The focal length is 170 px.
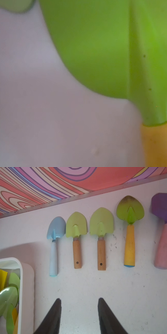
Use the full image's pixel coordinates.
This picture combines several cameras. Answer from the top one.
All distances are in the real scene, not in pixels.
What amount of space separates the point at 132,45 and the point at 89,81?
2.5 cm

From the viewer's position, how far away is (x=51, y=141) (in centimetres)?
9.6

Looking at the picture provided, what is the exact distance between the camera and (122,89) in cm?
7.6

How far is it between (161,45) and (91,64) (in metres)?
0.031

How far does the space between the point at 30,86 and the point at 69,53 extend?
0.081 feet

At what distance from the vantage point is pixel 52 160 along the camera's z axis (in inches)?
3.85

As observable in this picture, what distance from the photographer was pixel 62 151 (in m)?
0.096

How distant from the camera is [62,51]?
0.267 ft

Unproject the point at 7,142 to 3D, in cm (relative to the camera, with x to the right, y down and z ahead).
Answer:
(-3.4, 2.8, 10.1)

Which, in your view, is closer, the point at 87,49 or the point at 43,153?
the point at 87,49

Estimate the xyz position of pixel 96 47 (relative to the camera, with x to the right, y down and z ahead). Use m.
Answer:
(0.006, -0.014, 0.075)

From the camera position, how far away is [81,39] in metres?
0.076

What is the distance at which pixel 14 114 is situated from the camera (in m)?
0.097

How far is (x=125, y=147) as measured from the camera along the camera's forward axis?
3.43 inches

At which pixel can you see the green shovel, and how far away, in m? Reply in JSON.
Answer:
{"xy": [137, 36], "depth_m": 0.066}

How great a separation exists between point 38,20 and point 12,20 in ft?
0.033

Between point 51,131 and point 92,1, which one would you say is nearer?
point 92,1
